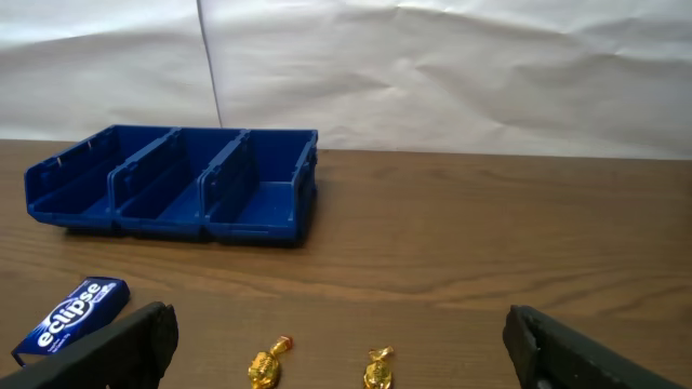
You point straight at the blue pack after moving 21 centimeters to the left and 14 centimeters down.
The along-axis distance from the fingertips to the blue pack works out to 12 centimeters.
